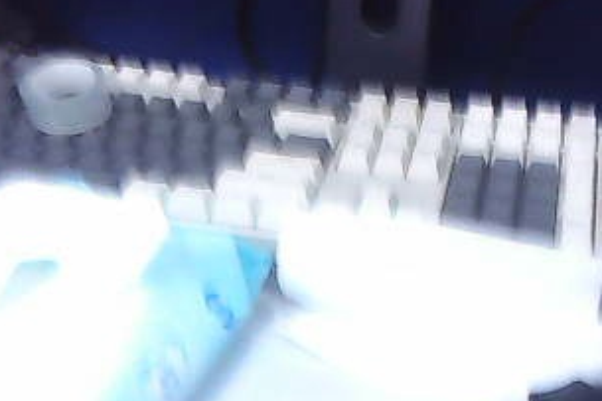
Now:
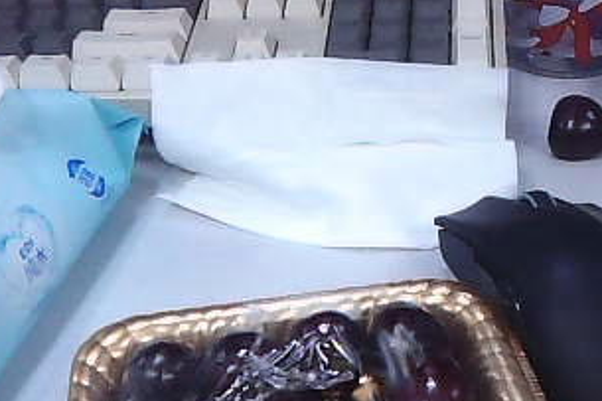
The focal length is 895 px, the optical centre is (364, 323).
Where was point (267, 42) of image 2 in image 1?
[389, 200]
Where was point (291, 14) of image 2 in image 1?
[413, 177]
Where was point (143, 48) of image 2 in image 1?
[278, 191]
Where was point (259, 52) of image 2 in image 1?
[382, 209]
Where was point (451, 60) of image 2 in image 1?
[554, 241]
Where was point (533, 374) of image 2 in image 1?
out of view
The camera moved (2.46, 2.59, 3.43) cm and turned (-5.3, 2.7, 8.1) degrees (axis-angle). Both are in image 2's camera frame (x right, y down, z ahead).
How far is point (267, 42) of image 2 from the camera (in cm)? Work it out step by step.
Same point in image 1: (389, 200)
Lens distortion: small
Without the rotation = (389, 200) rotated by (5.3, -2.7, -8.1) degrees = (323, 115)
Parallax in y = 115 − 42 = 73 px
Pixels from centre = 115 − 323 = -208 px
Depth = (focal length × move down − pixels from centre × move ahead) ÷ parallax = (895 × 2.59 − (-208) × 3.43) ÷ 73 = (2318.05 − (-713.44)) ÷ 73 = 3031.49 ÷ 73 = 41.5 cm
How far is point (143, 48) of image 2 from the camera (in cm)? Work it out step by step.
Same point in image 1: (278, 191)
Lens distortion: small
Without the rotation = (278, 191) rotated by (5.3, -2.7, -8.1) degrees = (209, 121)
Parallax in y = 121 − 48 = 73 px
Pixels from centre = 121 − 323 = -202 px
Depth = (focal length × move down − pixels from centre × move ahead) ÷ parallax = (895 × 2.59 − (-202) × 3.43) ÷ 73 = (2318.05 − (-692.86)) ÷ 73 = 3010.91 ÷ 73 = 41.2 cm
